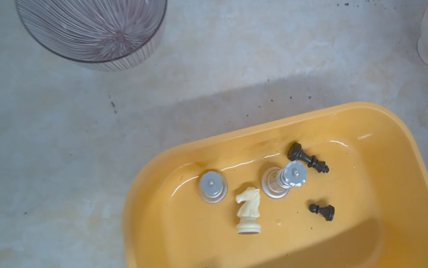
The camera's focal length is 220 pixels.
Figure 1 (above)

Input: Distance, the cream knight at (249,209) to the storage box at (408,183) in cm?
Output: roughly 14.6 centimetres
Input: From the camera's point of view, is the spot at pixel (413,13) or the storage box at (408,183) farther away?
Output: My answer is the spot at pixel (413,13).
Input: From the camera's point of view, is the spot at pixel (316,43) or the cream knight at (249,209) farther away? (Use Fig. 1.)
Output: The spot at pixel (316,43) is deeper.
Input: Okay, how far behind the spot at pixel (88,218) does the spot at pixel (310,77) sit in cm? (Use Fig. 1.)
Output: The spot at pixel (310,77) is 3.4 centimetres farther back.
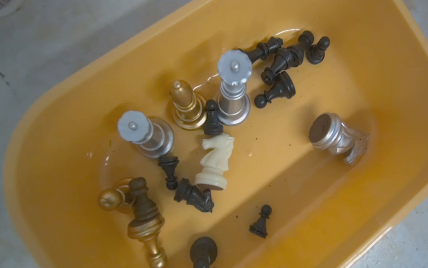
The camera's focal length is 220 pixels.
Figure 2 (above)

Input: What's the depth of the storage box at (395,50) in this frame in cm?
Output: Its depth is about 13.6 centimetres.
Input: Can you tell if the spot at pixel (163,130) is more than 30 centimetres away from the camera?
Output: nope
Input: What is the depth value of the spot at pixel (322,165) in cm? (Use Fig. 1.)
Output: The spot at pixel (322,165) sits about 20.8 centimetres away.
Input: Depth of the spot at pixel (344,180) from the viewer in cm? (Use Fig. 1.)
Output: Looks like 21.5 centimetres.
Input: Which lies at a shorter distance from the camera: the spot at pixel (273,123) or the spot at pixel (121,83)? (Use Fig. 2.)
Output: That would be the spot at pixel (121,83).
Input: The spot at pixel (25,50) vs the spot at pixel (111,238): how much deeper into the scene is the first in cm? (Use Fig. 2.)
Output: About 3.4 centimetres further away.
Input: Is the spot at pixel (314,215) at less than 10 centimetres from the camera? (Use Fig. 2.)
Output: nope
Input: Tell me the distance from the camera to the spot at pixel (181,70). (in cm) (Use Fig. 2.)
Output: Roughly 15.4 centimetres from the viewpoint.
